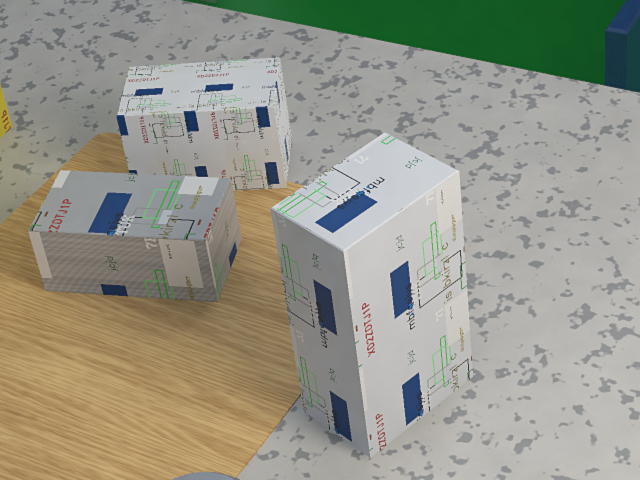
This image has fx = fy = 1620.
With pixel column 62, row 235 as zero, what's the depth of pixel column 493, row 27?
(A) 178.6 cm
(B) 85.8 cm
=> (A) 178.6 cm
With the box at column 376, row 290 as zero, what's the depth of pixel column 65, row 218?
(A) 72.9 cm
(B) 19.3 cm
(C) 37.5 cm
(D) 141.8 cm
=> (B) 19.3 cm
With pixel column 415, row 329 as zero, what's the depth of pixel column 358, row 70?
(A) 21.6 cm
(B) 58.3 cm
(C) 35.5 cm
=> (C) 35.5 cm
With pixel column 374, row 292 as zero, what's the depth of pixel column 151, row 148?
(A) 40.4 cm
(B) 26.8 cm
=> (B) 26.8 cm
Please give distance of pixel column 415, row 329 from pixel column 374, row 292.
(A) 25.6 cm
(B) 12.1 cm
(C) 5.7 cm
(D) 2.7 cm
=> (C) 5.7 cm
How far do you reckon pixel column 151, row 148 is from pixel column 358, row 70?
(A) 21.7 cm
(B) 42.6 cm
=> (A) 21.7 cm
